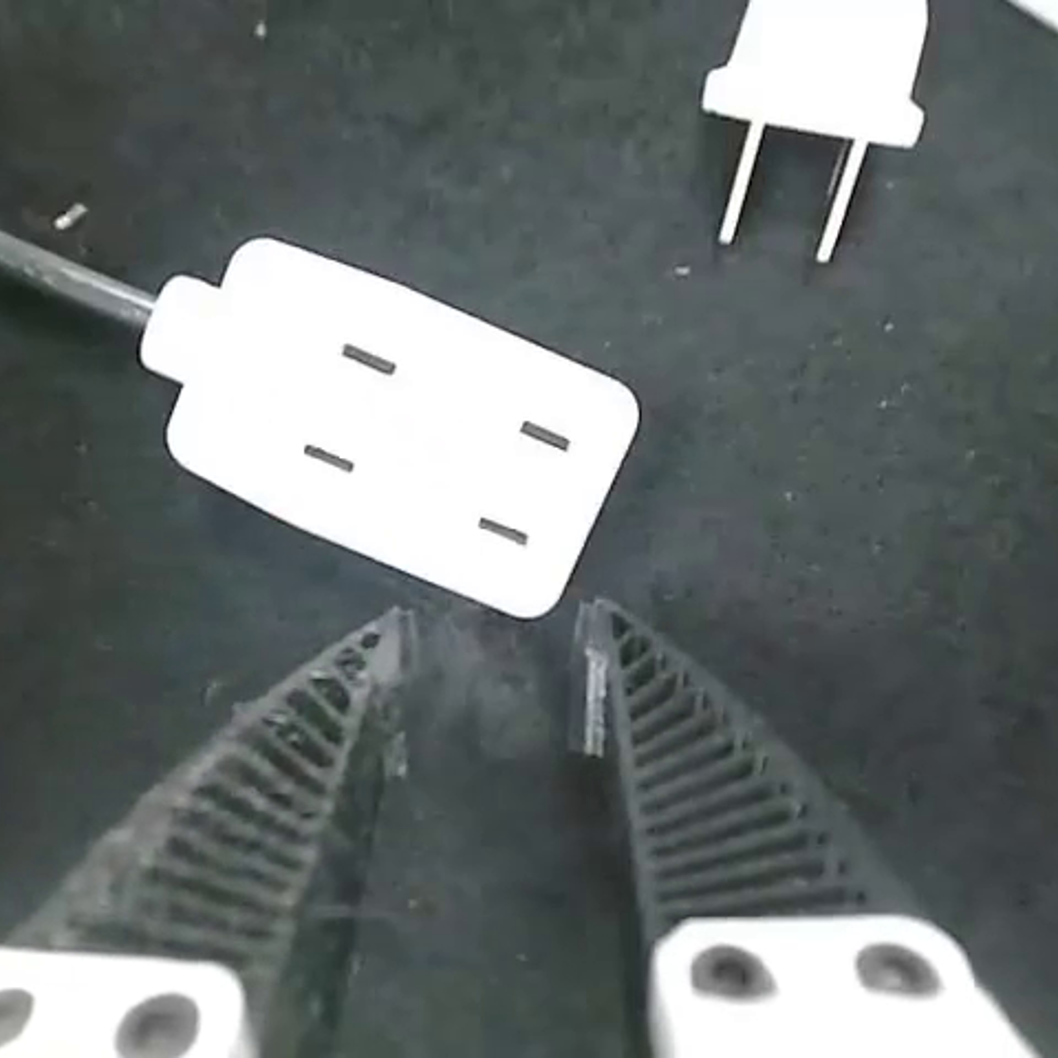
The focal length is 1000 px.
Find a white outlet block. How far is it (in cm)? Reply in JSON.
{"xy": [395, 452], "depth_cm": 12.0}
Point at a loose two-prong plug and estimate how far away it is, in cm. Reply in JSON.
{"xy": [816, 78], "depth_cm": 11.4}
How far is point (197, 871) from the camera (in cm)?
8.7
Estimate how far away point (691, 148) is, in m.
0.127
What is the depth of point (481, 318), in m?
0.131
